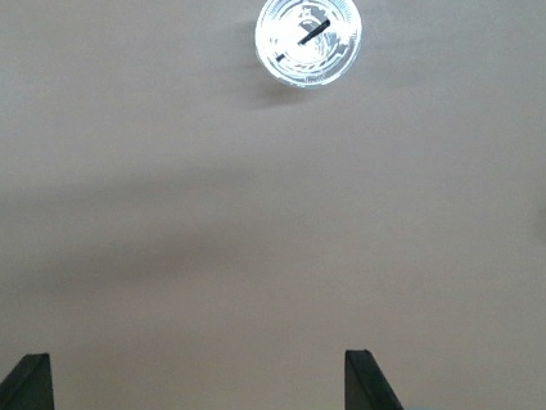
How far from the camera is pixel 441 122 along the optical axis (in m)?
0.618

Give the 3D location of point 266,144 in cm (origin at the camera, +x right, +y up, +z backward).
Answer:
(-0.9, 7.5, -61.8)

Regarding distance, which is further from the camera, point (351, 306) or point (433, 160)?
point (351, 306)

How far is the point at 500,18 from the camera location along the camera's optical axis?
591mm

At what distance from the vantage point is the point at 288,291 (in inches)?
26.18

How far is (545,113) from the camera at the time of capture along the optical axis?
619 millimetres

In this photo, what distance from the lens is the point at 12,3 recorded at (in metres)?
0.566

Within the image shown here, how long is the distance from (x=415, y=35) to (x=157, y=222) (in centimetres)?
39.2

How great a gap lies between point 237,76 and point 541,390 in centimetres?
58.2

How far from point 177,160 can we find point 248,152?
0.294 feet

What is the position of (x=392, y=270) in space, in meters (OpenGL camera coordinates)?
(0.153, -0.084, -0.662)

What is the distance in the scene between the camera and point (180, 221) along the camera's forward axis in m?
0.638

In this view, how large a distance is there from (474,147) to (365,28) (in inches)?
7.78

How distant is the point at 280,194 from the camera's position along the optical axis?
0.634 metres

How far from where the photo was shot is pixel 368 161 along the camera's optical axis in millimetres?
627

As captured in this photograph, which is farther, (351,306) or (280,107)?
(351,306)

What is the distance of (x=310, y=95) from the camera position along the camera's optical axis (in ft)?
1.988

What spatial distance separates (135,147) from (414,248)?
0.378 metres

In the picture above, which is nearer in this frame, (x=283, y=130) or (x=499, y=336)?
(x=283, y=130)

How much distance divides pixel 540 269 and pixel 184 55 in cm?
52.5

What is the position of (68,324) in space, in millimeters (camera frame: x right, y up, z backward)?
(-280, -164, -669)
